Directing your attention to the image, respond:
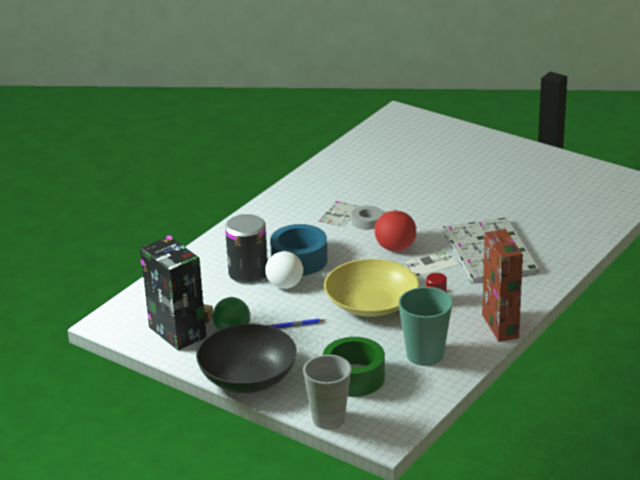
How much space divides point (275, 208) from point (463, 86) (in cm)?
261.0

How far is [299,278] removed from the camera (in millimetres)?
2815

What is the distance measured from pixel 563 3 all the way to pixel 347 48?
30.16 inches

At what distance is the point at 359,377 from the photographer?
2.54 metres

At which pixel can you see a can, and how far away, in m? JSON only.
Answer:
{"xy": [246, 248], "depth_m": 2.807}

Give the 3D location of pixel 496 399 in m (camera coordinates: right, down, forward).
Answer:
(0.457, 0.413, 4.057)

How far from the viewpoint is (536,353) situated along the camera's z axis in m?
4.22

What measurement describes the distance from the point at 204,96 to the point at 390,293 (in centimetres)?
290.1

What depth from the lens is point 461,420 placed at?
3.99 m

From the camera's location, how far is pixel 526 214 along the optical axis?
3030 mm

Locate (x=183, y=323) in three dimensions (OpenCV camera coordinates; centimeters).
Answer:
(-23.2, 14.2, 266.4)

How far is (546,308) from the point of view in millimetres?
2758

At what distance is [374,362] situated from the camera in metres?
2.56

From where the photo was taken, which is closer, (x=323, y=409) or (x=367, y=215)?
(x=323, y=409)

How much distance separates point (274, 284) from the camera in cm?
281.5

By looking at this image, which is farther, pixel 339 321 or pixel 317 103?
pixel 317 103

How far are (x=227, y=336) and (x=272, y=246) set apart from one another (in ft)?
0.91

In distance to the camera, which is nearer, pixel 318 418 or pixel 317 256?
pixel 318 418
